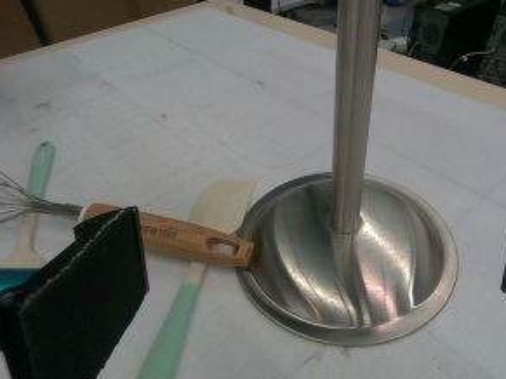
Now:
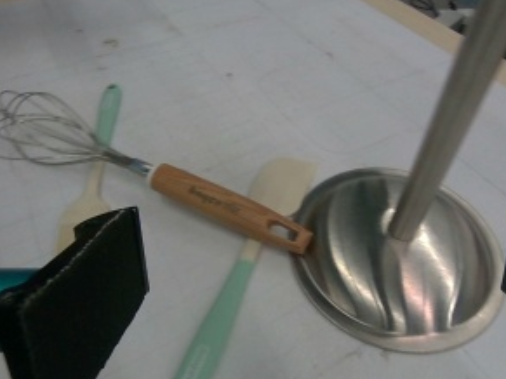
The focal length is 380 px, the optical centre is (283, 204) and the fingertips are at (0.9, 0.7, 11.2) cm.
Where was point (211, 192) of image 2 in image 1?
[145, 221]
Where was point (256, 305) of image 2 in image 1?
[205, 327]
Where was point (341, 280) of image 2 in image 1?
[292, 284]
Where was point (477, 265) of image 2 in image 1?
[428, 245]
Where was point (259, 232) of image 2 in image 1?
[201, 252]
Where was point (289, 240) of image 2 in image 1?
[232, 255]
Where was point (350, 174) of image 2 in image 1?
[291, 183]
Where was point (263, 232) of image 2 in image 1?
[203, 251]
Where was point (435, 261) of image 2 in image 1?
[383, 247]
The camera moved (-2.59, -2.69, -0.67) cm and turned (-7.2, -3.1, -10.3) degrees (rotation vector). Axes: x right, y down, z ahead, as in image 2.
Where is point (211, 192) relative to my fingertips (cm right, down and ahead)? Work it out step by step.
Match in image 1: (145, 221)
Lens distortion: small
Without the rotation = (145, 221) rotated by (7.2, 3.1, 10.3) degrees = (170, 151)
Parallax in x = 170 - 211 = -41 px
Pixels from centre = 170 - 283 = -113 px
Depth = (focal length × move right - pixels from centre × move ahead) / parallax = (380 × (-2.59) - (-113) × (-0.67)) / (-41) = (-984.2 - 75.71) / (-41) = -1059.91 / (-41) = 25.9 cm
Right of the camera = (x - centre x) × depth / focal length = (211 - 283) × 25.9 / 380 = -4.9 cm
Down from the camera = (y - centre y) × depth / focal length = (192 - 204) × 25.9 / 380 = -0.8 cm
From the fingertips = (right, down, depth) - fingertips = (-4.9, -0.8, 25.9) - (0.9, 0.7, 11.2) = (-5.8, -1.5, 14.7) cm
Between the fingers? no
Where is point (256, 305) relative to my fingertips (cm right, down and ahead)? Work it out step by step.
Match in image 1: (205, 327)
Lens distortion: small
Without the rotation = (205, 327) rotated by (7.2, 3.1, 10.3) degrees = (212, 262)
Parallax in x = 212 - 256 = -44 px
Pixels from centre = 212 - 283 = -71 px
Depth = (focal length × move right - pixels from centre × move ahead) / parallax = (380 × (-2.59) - (-71) × (-0.67)) / (-44) = (-984.2 - 47.57) / (-44) = -1031.77 / (-44) = 23.4 cm
Right of the camera = (x - centre x) × depth / focal length = (256 - 283) × 23.4 / 380 = -1.7 cm
Down from the camera = (y - centre y) × depth / focal length = (305 - 204) × 23.4 / 380 = 6.2 cm
From the fingertips = (right, down, depth) - fingertips = (-1.7, 6.2, 23.4) - (0.9, 0.7, 11.2) = (-2.6, 5.5, 12.2) cm
Between the fingers? no
